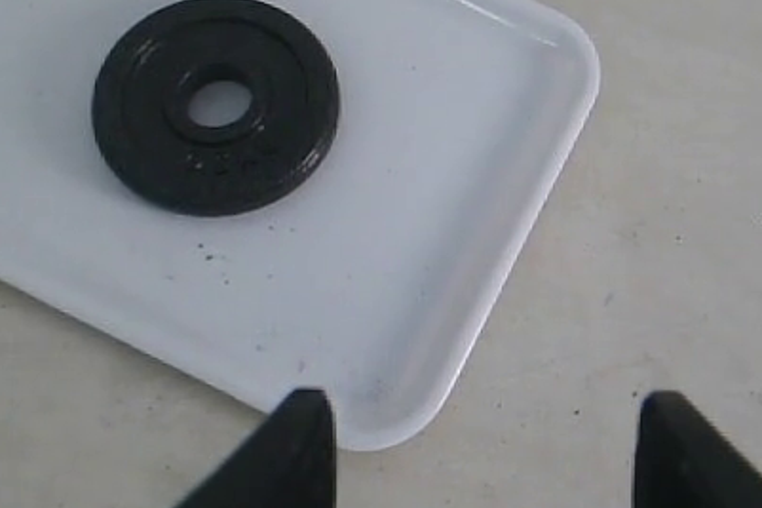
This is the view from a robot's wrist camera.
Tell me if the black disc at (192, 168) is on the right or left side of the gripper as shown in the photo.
left
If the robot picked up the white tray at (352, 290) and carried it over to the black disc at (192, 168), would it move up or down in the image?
up
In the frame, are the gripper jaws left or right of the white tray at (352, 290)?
right
